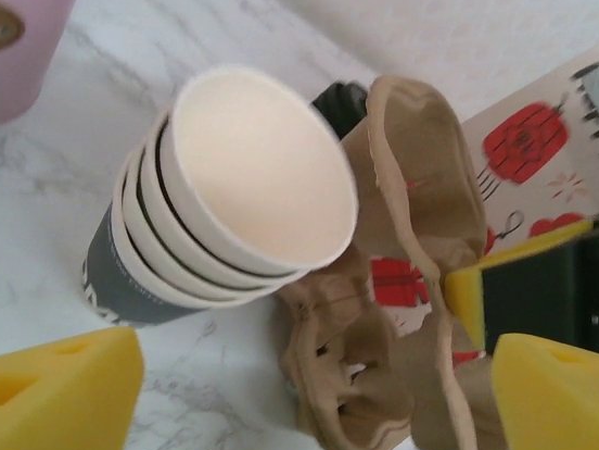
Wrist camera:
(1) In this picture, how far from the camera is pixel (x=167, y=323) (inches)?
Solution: 11.1 inches
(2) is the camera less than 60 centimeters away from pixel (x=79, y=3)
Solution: yes
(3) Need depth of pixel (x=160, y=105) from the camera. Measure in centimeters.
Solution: 34.9 centimeters
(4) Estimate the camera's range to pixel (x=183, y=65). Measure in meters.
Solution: 0.385 meters
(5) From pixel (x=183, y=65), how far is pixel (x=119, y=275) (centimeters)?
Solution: 24.8 centimeters
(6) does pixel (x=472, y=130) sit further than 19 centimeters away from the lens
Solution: yes
